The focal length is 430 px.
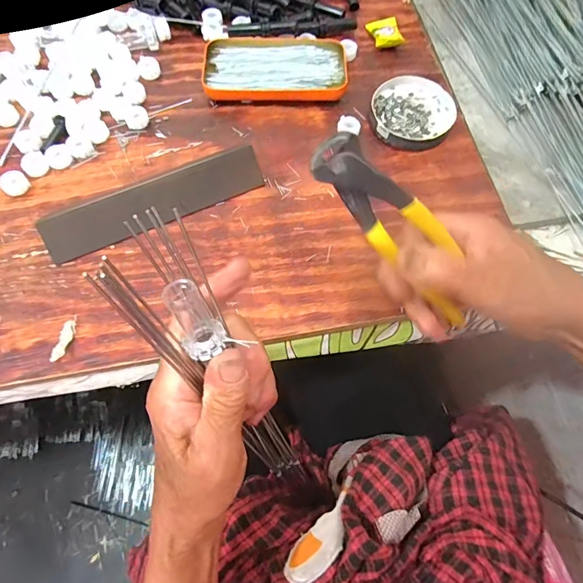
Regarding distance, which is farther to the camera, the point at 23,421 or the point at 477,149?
the point at 23,421

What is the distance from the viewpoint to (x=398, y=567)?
32.9cm

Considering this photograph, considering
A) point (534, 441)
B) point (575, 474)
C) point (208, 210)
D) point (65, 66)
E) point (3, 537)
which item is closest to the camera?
point (208, 210)

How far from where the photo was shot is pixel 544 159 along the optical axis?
42.0 centimetres

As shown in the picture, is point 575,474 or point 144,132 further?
point 575,474

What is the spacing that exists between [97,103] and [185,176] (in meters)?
0.138

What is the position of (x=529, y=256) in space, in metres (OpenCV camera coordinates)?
(0.143, -0.021, 0.256)

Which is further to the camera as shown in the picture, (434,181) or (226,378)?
(434,181)

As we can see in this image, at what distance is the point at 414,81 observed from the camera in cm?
43.6

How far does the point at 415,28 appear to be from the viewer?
1.604 feet

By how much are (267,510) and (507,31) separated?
0.559 m

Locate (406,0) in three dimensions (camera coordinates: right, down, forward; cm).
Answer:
(13.5, -34.2, 50.0)

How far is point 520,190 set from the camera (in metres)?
0.410

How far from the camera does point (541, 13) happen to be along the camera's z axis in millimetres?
469

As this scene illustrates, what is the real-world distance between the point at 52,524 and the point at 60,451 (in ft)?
0.500

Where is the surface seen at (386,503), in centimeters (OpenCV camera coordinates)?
(8.0, 17.8, 35.7)

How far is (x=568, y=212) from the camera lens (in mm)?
396

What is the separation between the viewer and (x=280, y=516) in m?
0.368

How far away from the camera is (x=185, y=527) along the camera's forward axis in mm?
237

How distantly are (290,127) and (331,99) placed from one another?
0.180 ft

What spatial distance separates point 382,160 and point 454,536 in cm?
33.3

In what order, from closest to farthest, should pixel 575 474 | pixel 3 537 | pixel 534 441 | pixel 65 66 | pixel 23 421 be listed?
1. pixel 65 66
2. pixel 575 474
3. pixel 534 441
4. pixel 23 421
5. pixel 3 537

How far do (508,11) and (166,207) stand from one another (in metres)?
0.442
